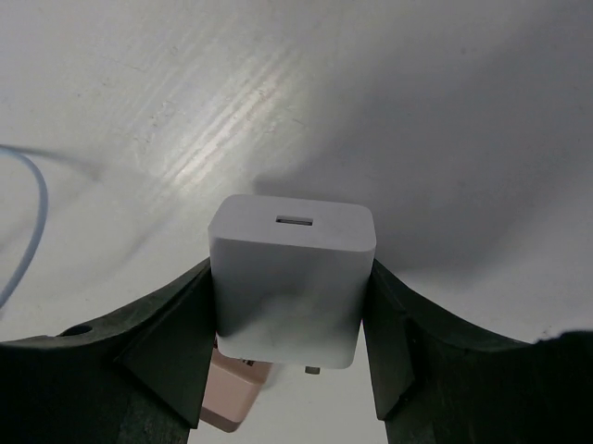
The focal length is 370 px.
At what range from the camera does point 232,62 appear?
0.126 m

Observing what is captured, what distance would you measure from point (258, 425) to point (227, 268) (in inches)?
5.79

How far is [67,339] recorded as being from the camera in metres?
0.067

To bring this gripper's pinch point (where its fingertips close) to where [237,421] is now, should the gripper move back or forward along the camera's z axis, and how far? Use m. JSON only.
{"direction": "forward", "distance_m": 0.023}

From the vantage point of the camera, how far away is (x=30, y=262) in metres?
0.195

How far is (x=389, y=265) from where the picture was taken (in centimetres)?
14.8

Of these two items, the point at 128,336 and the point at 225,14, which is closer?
the point at 128,336

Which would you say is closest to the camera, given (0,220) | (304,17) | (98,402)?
(98,402)

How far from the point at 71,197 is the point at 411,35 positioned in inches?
6.29

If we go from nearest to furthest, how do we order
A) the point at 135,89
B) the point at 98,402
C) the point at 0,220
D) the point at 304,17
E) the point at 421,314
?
the point at 98,402 → the point at 421,314 → the point at 304,17 → the point at 135,89 → the point at 0,220

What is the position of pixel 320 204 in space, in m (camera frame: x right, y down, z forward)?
(0.006, -0.005, 0.126)

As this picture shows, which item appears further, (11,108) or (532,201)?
(11,108)

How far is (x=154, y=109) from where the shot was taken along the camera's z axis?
0.140 metres

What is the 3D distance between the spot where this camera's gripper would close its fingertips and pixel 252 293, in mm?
32

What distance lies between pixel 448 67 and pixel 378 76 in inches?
0.85

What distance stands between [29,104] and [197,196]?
80mm

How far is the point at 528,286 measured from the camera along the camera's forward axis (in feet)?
0.455

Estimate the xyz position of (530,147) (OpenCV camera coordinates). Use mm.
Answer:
(74, -24, 117)

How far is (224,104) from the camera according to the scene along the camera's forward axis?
0.437 feet

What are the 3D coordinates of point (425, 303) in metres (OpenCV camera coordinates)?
(0.032, 0.022, 0.095)

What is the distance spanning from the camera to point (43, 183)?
169mm

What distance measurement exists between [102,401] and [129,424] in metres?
0.014

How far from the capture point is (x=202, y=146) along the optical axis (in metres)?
0.143

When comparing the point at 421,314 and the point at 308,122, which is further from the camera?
the point at 308,122

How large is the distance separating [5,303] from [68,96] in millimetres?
149

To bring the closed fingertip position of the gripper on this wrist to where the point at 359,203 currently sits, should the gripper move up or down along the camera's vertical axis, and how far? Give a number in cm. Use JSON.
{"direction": "up", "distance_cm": 2.5}

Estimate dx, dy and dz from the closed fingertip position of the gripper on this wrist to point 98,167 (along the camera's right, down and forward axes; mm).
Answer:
(-84, -41, 8)
